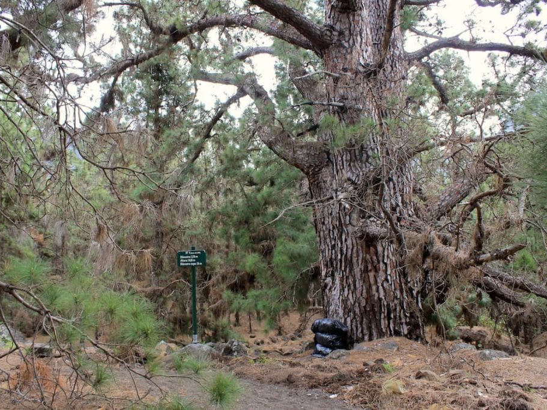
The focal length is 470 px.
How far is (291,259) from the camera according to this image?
7.32 metres

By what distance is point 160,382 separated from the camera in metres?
4.11

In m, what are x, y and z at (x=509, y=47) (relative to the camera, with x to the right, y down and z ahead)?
(3.59, -2.40, 7.23)

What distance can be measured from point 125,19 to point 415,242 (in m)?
5.68

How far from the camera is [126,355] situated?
265 cm

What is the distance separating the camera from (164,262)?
9.73 meters

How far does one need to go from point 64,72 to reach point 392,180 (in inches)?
156

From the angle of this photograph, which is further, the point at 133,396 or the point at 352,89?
the point at 352,89

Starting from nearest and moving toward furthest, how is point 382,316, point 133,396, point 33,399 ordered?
1. point 33,399
2. point 133,396
3. point 382,316

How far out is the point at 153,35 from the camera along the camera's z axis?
7.21m

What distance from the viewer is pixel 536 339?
6463mm

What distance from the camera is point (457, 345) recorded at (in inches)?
228

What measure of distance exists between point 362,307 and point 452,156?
8.39 feet

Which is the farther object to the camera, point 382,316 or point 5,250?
point 5,250

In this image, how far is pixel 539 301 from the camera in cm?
521

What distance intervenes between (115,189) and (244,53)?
231 inches

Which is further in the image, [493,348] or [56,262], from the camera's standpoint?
[56,262]

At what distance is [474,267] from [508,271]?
117cm

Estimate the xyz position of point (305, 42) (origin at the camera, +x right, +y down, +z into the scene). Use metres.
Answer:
(0.46, -2.34, 6.75)

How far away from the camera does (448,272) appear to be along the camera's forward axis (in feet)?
14.5

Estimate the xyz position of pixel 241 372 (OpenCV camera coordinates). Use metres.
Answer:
(-0.34, 1.75, 4.89)

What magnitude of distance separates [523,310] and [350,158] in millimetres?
2593

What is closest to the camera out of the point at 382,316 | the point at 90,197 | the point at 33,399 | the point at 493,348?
the point at 33,399
